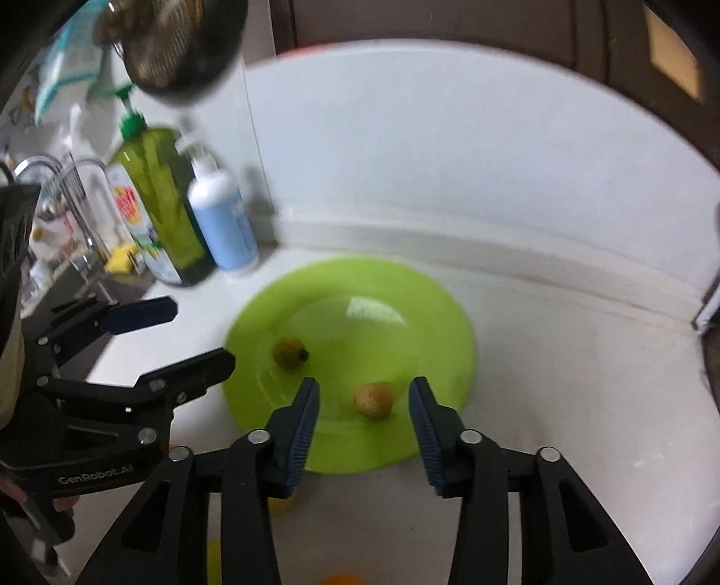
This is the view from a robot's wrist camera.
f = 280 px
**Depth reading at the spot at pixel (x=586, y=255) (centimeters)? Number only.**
25.1

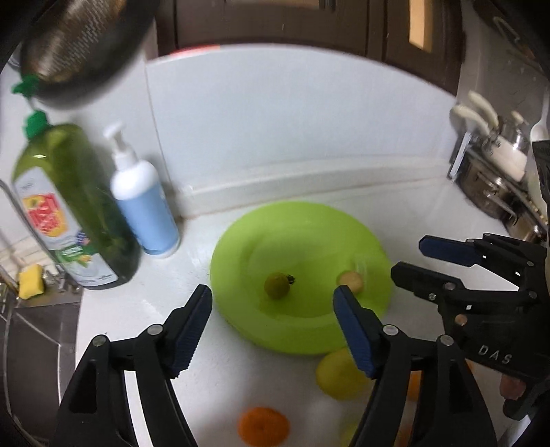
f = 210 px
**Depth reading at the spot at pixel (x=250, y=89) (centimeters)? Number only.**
23.2

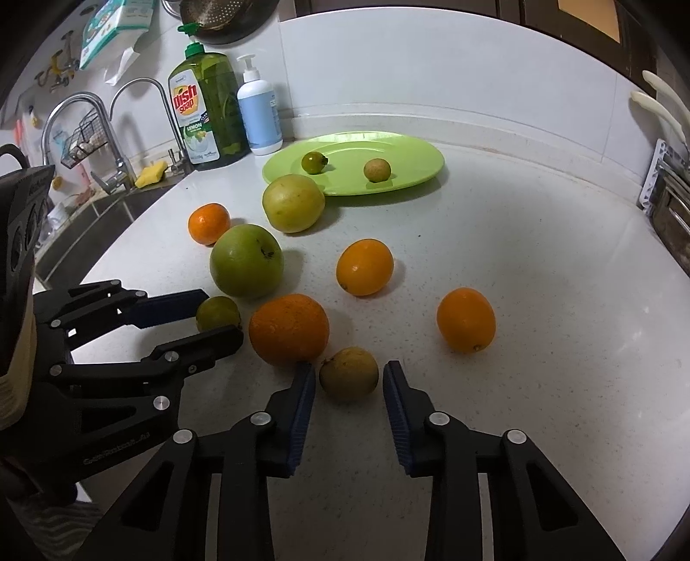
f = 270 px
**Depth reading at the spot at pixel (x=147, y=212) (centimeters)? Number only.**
32.3

